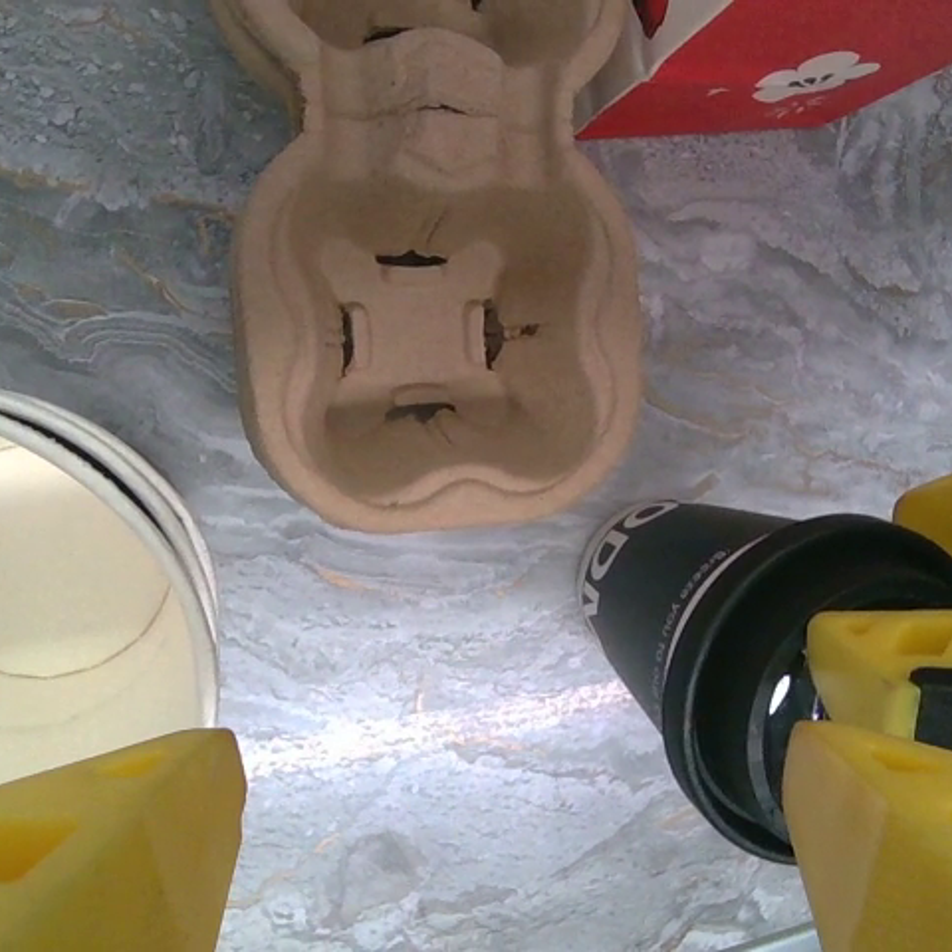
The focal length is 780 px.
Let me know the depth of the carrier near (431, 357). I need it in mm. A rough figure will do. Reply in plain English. The distance from the camera to the carrier comes out to 241 millimeters.
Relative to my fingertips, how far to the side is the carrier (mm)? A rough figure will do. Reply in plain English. The lateral offset of the carrier from the gripper fingertips is 24 millimeters left.
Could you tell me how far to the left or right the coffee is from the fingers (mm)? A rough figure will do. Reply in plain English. Measured left/right from the fingertips, the coffee sits 44 millimeters right.
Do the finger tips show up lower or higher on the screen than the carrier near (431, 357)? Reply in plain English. The finger tips are lower in the picture.
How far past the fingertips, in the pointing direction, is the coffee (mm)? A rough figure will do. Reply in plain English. The approach-axis offset between the TCP and the coffee is 101 millimeters.
